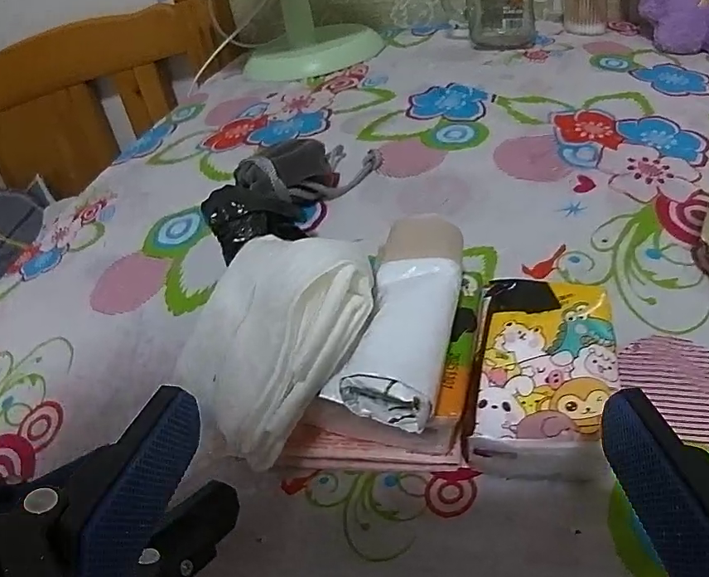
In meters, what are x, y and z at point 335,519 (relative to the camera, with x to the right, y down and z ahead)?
(-0.008, 0.078, 0.161)

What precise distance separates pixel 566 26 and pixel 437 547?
59.3 centimetres

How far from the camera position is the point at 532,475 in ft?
0.513

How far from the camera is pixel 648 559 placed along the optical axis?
123 millimetres

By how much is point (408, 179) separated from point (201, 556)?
249 mm

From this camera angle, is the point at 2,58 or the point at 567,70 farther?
the point at 2,58

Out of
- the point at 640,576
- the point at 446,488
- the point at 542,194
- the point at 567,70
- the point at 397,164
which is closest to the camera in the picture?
the point at 640,576

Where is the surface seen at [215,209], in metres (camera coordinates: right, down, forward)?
(-0.069, -0.038, 0.244)

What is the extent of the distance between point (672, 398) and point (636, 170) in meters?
0.172

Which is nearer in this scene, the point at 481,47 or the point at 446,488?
the point at 446,488

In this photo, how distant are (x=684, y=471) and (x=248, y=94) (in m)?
0.533

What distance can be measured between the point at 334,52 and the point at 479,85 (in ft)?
0.614

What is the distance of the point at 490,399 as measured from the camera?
0.514 ft

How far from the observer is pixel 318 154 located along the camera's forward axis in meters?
0.296

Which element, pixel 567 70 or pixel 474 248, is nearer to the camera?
pixel 474 248

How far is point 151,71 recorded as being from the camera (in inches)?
27.89

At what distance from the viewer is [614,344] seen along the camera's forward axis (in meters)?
0.164

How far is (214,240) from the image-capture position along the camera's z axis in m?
0.306

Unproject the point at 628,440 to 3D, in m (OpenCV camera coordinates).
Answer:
(0.059, 0.035, 0.097)

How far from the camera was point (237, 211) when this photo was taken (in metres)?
0.241

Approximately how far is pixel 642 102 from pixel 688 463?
0.371 metres

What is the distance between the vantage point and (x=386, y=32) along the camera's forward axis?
615mm

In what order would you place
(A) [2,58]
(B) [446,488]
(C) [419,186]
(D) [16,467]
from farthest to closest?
1. (A) [2,58]
2. (C) [419,186]
3. (D) [16,467]
4. (B) [446,488]
